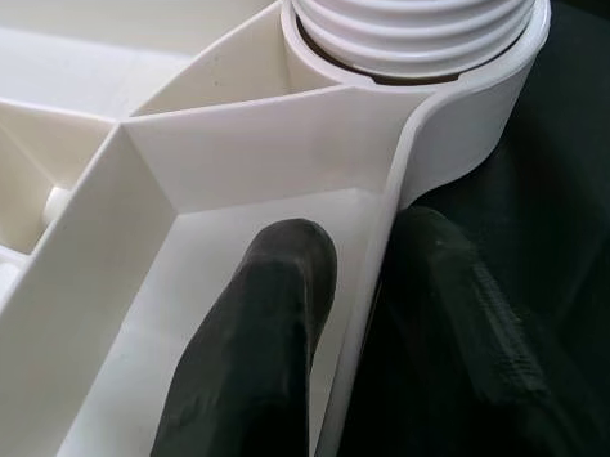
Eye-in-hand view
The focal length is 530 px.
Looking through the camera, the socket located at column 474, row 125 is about 10.6 cm away.
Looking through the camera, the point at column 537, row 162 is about 12.5 cm away.
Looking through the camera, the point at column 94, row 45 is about 18.1 cm away.
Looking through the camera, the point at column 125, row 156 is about 12.1 cm away.
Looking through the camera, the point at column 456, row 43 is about 9.0 cm away.
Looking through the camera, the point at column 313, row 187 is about 13.4 cm away.
